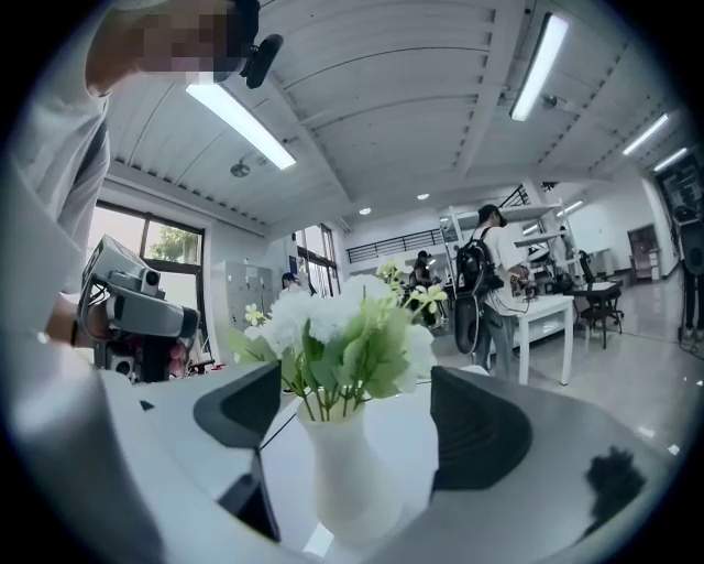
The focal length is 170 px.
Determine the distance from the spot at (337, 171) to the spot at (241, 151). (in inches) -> ~50.4in
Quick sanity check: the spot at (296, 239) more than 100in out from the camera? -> Yes
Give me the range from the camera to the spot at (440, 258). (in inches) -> ~173.4in
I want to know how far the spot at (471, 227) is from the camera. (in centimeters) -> ~212.9cm
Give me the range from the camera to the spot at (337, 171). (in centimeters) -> ~211.2cm
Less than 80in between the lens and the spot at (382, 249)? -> No
